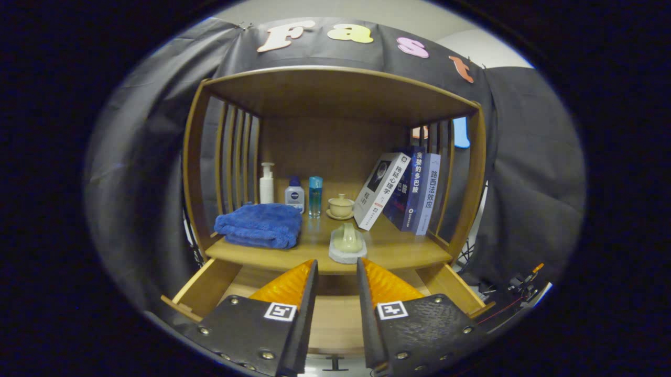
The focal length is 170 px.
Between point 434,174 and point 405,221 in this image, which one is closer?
point 434,174

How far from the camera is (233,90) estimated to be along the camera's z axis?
23.9cm

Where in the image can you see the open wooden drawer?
[207,285]

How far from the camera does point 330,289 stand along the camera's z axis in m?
0.341

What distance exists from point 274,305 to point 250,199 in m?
0.508

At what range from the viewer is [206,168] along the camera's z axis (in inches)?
22.32

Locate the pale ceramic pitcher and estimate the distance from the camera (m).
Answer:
(348, 238), 0.312 m

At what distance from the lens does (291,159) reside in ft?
1.832

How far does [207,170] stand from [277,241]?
1.848ft

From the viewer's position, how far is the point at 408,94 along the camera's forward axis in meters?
0.265

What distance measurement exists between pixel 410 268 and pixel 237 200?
1.493 feet

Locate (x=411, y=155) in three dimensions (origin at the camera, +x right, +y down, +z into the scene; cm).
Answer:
(19.2, -12.2, 41.5)

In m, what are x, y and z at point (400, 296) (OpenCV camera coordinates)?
(0.036, 0.069, 0.080)

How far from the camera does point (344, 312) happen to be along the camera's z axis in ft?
0.883

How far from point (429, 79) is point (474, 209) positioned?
80.0 centimetres

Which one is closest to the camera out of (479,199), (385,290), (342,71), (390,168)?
(385,290)

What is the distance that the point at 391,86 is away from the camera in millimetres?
245

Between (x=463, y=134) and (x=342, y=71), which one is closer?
(x=342, y=71)

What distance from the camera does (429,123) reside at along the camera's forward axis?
1.375ft
